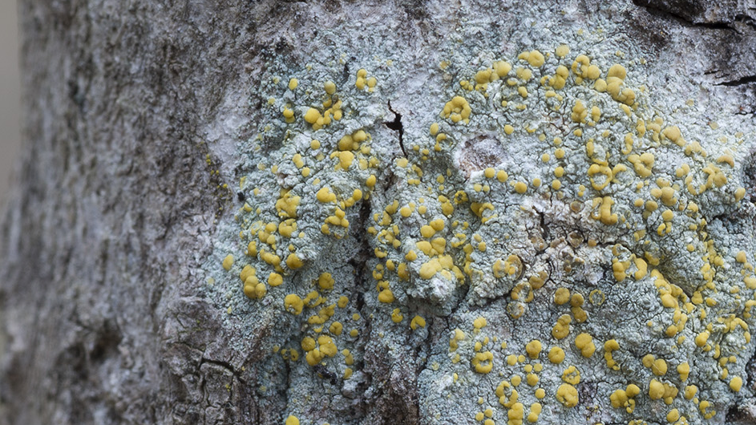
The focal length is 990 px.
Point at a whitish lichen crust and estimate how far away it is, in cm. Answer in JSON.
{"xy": [514, 278], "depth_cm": 6.7}
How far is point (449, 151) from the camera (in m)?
0.068
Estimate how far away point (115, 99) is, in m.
0.077
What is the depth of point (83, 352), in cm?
8.1
